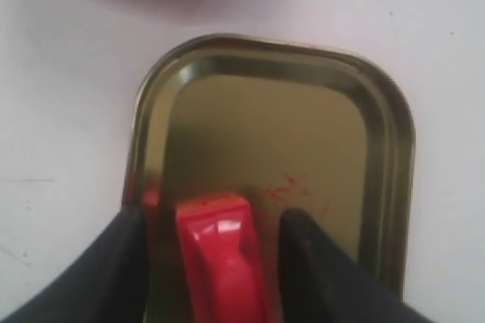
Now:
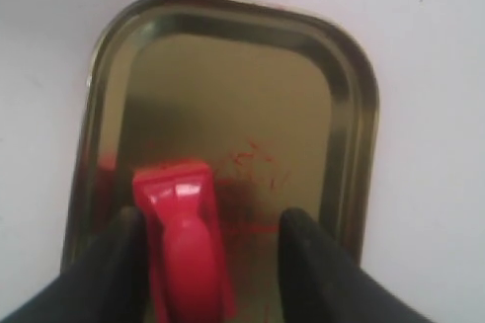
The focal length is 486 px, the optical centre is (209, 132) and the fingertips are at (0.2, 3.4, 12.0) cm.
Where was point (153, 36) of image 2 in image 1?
[192, 77]
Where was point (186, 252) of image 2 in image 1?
[230, 290]
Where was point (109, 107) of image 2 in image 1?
[152, 146]
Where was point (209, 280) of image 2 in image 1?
[253, 315]
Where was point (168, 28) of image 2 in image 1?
[206, 69]
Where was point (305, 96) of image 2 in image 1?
[340, 129]
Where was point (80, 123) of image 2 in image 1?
[126, 163]
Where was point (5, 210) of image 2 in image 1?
[56, 247]
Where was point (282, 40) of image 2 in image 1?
[315, 76]
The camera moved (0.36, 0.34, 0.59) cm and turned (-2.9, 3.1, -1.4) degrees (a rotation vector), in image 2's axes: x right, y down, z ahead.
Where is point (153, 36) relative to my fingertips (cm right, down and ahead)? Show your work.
Same point in image 1: (192, 77)
Lens distortion: small
Corrected for the turn = (192, 77) rotated by (2.9, -3.1, 1.4) degrees = (167, 51)
Shift in y = 51 − 36 = 15 px
Pixels from centre = 51 − 132 = -81 px
Depth = (focal length × move down − pixels from centre × move ahead) / shift = (486 × 0.34 − (-81) × 0.59) / 15 = (165.24 − (-47.79)) / 15 = 213.03 / 15 = 14.2 cm
Right of the camera = (x − centre x) × depth / focal length = (153 − 209) × 14.2 / 486 = -1.6 cm
Down from the camera = (y − centre y) × depth / focal length = (36 − 132) × 14.2 / 486 = -2.8 cm
From the fingertips = (right, down, depth) − fingertips = (-1.6, -2.8, 14.2) − (0.2, 3.4, 12.0) = (-1.8, -6.2, 2.2) cm
Would closing now pinch that exact spot? no
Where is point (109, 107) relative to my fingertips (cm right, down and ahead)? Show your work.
Same point in image 1: (152, 146)
Lens distortion: small
Corrected for the turn = (152, 146) rotated by (2.9, -3.1, 1.4) degrees = (125, 120)
Shift in x = 125 − 109 = 16 px
Pixels from centre = 125 − 209 = -84 px
Depth = (focal length × move right − pixels from centre × move ahead) / shift = (486 × 0.36 − (-84) × 0.59) / 16 = (174.96 − (-49.56)) / 16 = 224.52 / 16 = 14.0 cm
Right of the camera = (x − centre x) × depth / focal length = (109 − 209) × 14.0 / 486 = -2.9 cm
Down from the camera = (y − centre y) × depth / focal length = (107 − 132) × 14.0 / 486 = -0.7 cm
From the fingertips = (right, down, depth) − fingertips = (-2.9, -0.7, 14.0) − (0.2, 3.4, 12.0) = (-3.1, -4.1, 2.0) cm
Would closing now pinch that exact spot? no
